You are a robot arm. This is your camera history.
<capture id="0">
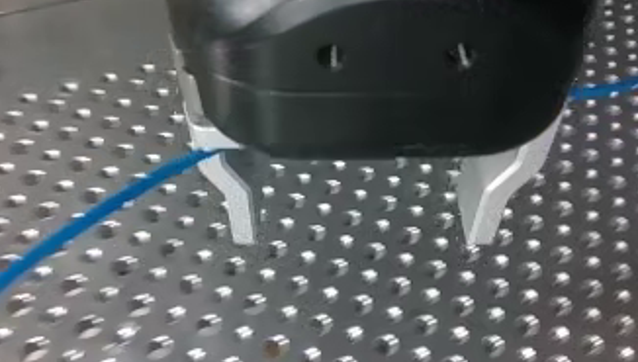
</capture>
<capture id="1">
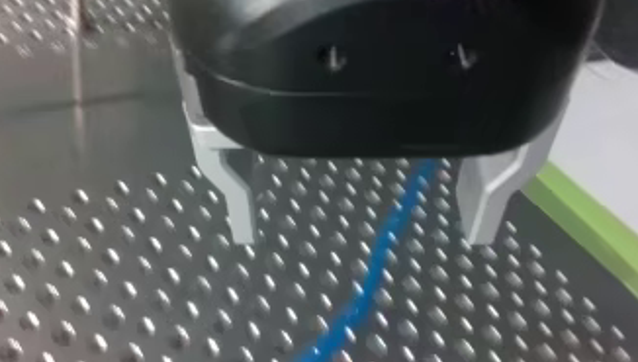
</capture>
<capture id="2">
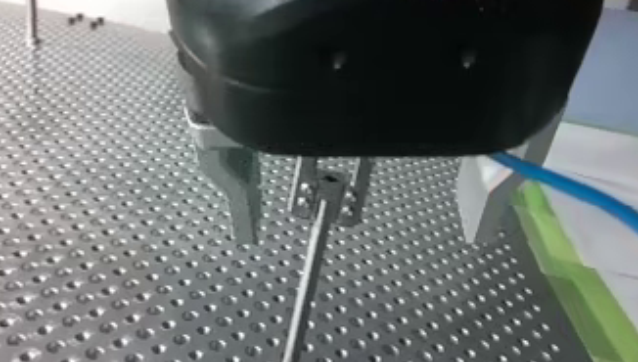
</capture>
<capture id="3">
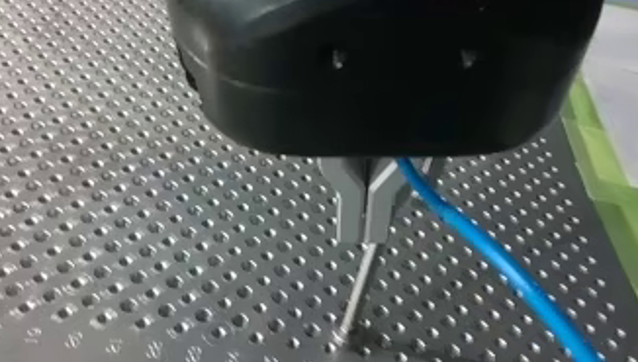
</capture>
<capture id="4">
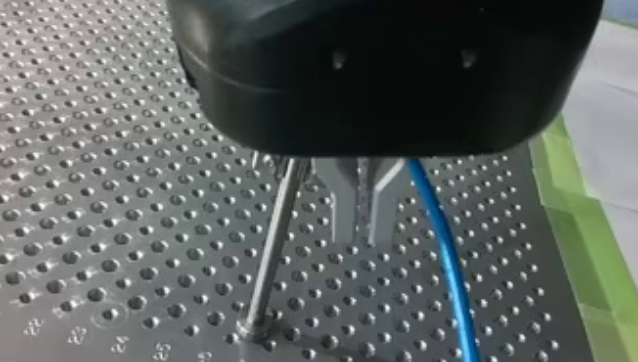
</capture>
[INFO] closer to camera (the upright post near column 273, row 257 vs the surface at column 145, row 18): the upright post near column 273, row 257
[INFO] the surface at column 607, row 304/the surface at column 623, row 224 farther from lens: the surface at column 623, row 224
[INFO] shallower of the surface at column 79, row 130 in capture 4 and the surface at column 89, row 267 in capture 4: the surface at column 89, row 267 in capture 4
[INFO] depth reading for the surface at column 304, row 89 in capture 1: 83 mm
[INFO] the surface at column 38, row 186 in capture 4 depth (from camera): 342 mm
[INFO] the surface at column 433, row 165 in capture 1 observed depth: 383 mm
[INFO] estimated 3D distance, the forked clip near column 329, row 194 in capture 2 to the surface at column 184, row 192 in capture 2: 240 mm
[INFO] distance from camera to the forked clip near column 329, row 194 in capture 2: 255 mm
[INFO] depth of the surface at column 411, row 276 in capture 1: 308 mm
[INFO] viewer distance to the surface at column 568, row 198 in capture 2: 613 mm
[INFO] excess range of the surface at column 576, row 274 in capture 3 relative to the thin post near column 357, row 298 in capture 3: 92 mm
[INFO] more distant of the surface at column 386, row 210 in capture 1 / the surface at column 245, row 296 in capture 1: the surface at column 386, row 210 in capture 1
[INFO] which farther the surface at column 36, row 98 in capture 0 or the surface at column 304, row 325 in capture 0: the surface at column 36, row 98 in capture 0
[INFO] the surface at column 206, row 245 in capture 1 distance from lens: 289 mm
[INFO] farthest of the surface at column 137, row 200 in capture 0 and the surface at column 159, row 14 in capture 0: the surface at column 159, row 14 in capture 0
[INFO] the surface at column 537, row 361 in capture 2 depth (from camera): 366 mm
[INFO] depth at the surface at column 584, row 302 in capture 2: 438 mm
